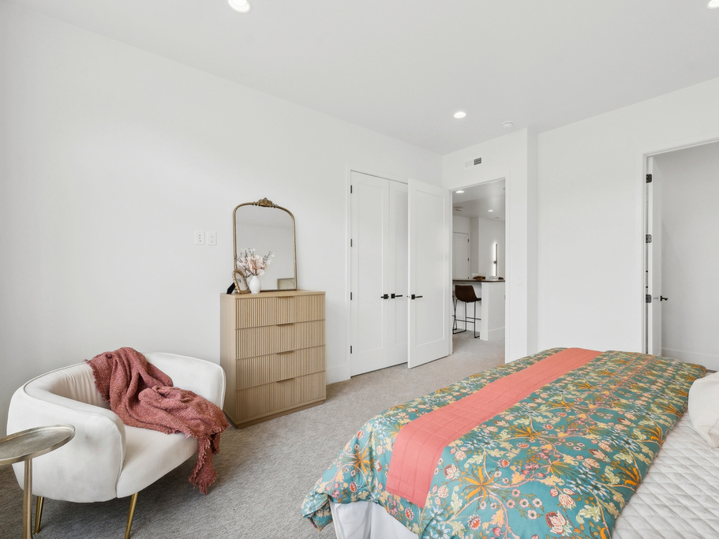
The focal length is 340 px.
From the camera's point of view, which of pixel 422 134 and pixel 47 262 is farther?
pixel 422 134

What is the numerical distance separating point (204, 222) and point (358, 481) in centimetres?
223

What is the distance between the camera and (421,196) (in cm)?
400

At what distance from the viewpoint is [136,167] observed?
97.3 inches

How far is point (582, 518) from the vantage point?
0.77m

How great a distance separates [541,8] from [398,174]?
2.22 metres

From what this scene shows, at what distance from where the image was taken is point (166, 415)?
1.76 metres

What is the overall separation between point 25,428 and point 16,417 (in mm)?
86

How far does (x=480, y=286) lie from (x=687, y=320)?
111 inches

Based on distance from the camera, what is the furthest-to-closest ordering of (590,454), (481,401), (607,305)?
(607,305)
(481,401)
(590,454)

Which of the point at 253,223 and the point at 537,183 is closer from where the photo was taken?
the point at 253,223

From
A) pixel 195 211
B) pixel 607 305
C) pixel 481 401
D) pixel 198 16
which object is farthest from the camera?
pixel 607 305

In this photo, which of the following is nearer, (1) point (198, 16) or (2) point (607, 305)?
(1) point (198, 16)

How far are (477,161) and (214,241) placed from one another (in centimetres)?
310

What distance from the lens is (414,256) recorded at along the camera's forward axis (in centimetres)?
393

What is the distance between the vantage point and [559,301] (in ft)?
11.7

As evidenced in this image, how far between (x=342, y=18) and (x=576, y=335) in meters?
3.49

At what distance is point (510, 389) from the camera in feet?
4.94

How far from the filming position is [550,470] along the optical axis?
0.90 meters

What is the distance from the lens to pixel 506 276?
3755 millimetres

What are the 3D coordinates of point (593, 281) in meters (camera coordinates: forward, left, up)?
(3.31, -2.34, -0.12)

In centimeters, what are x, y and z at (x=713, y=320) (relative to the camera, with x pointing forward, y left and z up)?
(372, -406, -58)

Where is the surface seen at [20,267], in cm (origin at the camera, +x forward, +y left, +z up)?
(211, 197, 1)
